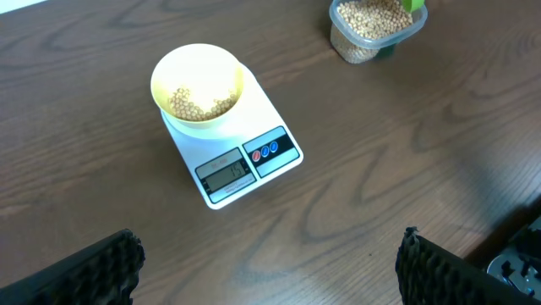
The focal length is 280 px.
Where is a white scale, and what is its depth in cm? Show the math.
Location: (237, 155)
Opposite edges: (185, 163), (277, 112)
Size in the image = √((277 - 185)² + (163 - 112)²) = 105 px
True size ≈ 15.0 cm
Distance = focal length × true size / size in the image = 280 × 15.0 / 105 = 40.0 cm
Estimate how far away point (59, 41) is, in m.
0.448
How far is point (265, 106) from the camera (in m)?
0.414
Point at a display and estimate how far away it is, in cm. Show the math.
Location: (232, 173)
Opposite edges: (208, 185), (242, 167)
Size in the image = √((242 - 208)² + (185 - 167)²) = 38 px
True size ≈ 5.1 cm
Distance = focal length × true size / size in the image = 280 × 5.1 / 38 = 37.6 cm
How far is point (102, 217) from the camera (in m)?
0.353
